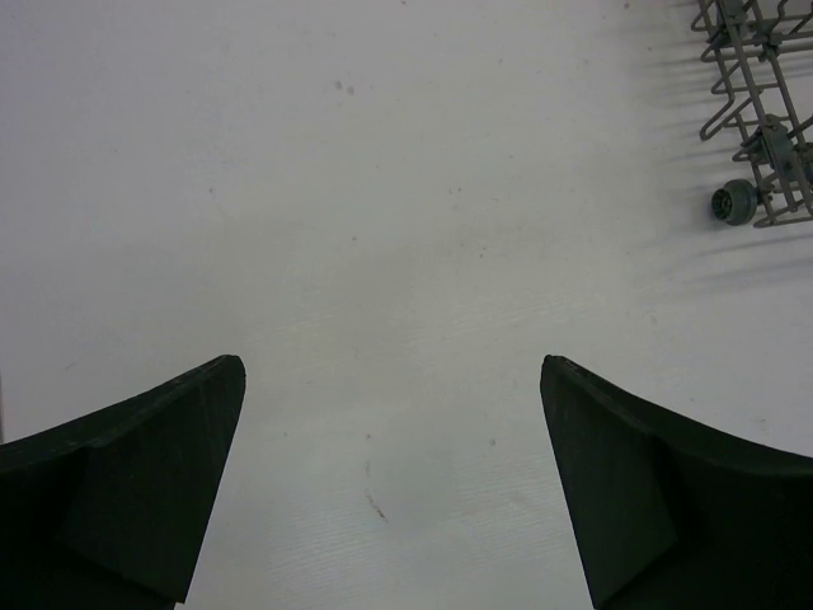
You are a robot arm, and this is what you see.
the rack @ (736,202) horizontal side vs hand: right
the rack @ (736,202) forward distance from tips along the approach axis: 21.5 centimeters
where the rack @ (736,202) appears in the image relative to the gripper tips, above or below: above
